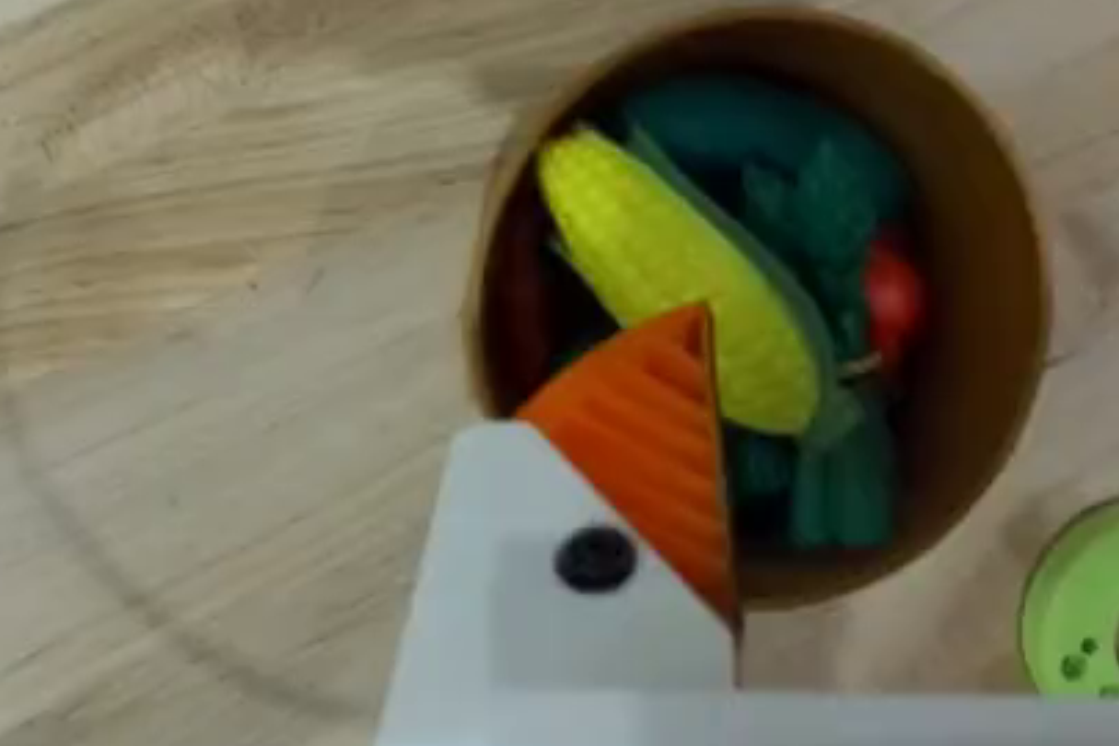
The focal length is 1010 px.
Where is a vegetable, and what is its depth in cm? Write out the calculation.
Pixel: (893, 302)
Endpoints: (891, 233), (899, 365)
Span in the image = √((899 − 891)² + (365 − 233)²) = 132 px
Physical span ≈ 4.2 cm
Distance from the camera = focal length × physical span / span in the image = 1010 × 4.2 / 132 = 32.1 cm
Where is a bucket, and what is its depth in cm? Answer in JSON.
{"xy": [996, 258], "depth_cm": 27.9}
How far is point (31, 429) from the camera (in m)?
0.295
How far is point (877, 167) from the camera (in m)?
0.280
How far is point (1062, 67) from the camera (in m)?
0.336
